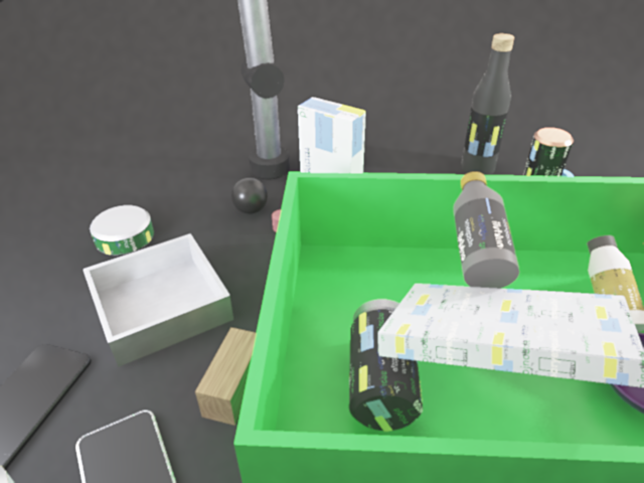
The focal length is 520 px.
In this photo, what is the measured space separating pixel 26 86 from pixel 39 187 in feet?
1.719

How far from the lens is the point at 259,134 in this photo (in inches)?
34.68

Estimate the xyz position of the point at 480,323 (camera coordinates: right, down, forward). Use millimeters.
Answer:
(147, 76, 480)

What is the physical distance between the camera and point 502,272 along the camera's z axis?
0.553m

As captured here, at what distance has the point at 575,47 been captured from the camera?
144.8 centimetres

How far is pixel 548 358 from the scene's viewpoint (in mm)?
420

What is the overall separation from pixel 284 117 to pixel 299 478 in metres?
0.840

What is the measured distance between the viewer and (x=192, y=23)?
167.8 centimetres

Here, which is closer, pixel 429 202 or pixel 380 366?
pixel 380 366

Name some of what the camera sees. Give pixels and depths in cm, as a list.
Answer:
- book (517, 332): 45.5 cm
- block (226, 378): 53.2 cm
- tray (157, 296): 68.6 cm
- can (122, 230): 74.7 cm

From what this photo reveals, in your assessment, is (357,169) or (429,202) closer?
(429,202)

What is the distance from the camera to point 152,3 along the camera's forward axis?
1884 mm

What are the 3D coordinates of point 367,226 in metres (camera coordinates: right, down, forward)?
(0.065, -0.021, 0.740)

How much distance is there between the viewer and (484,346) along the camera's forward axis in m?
0.439

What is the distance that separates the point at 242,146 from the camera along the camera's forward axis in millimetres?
1017

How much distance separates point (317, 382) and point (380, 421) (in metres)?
0.092

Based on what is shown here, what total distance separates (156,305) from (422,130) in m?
0.651
